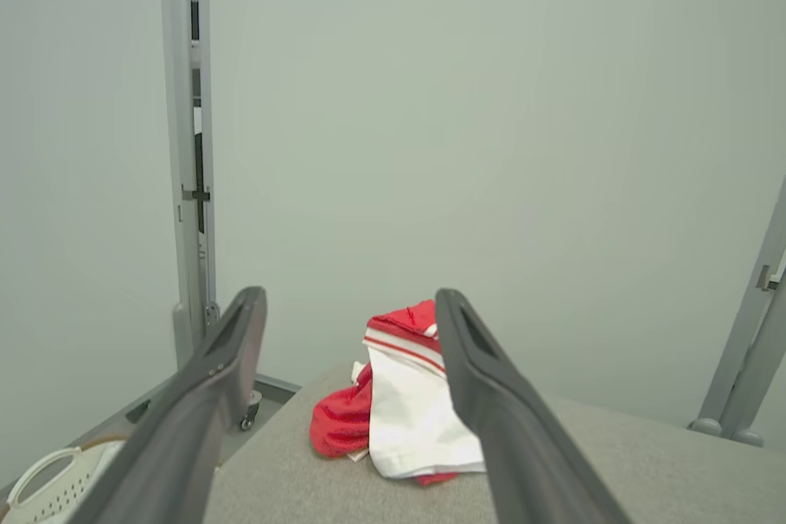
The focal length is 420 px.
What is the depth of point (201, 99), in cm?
84.6
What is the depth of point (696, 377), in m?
0.65
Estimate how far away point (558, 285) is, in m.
0.70
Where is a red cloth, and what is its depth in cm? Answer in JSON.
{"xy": [341, 412], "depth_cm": 36.9}
